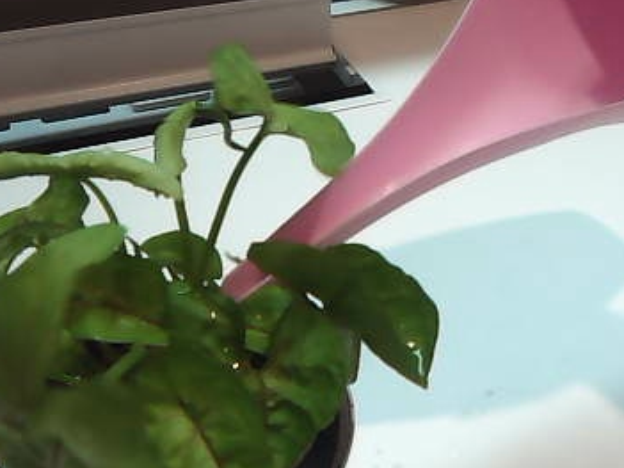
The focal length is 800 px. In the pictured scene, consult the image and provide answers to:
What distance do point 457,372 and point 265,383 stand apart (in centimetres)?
30.0

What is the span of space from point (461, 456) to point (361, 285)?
0.25 meters

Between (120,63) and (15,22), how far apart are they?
0.09 metres

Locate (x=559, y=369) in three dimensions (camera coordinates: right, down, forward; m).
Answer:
(0.165, 0.090, 0.528)

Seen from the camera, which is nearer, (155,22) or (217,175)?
(217,175)

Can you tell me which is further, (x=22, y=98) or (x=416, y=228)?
(x=22, y=98)

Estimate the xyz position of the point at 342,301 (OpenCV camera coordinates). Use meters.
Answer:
(0.010, 0.022, 0.266)

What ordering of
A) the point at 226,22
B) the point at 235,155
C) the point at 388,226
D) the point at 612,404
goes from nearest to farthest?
the point at 612,404, the point at 388,226, the point at 235,155, the point at 226,22

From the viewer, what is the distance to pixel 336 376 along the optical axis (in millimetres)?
254

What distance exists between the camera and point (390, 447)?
476mm

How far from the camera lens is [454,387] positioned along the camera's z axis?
0.51 m

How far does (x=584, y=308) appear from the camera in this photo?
1.873 ft

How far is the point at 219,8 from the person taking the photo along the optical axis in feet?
2.51

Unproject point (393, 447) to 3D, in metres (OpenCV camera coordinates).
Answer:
(0.049, 0.128, 0.476)

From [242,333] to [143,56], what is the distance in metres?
0.55

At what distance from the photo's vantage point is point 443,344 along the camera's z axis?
0.54 meters

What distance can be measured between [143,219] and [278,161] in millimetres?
129

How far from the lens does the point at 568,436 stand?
48.7 centimetres

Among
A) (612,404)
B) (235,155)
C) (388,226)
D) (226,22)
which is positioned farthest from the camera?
(226,22)

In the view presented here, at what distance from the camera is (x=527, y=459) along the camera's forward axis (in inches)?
18.62

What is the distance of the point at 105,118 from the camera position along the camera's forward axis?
0.72m

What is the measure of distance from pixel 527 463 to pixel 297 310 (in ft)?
0.89
